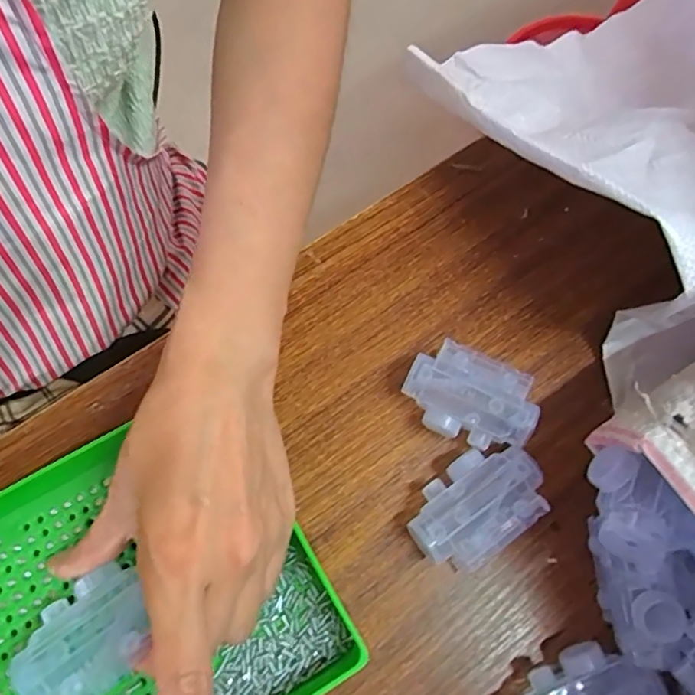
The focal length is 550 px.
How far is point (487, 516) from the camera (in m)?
0.268
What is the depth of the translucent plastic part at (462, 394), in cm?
29.8
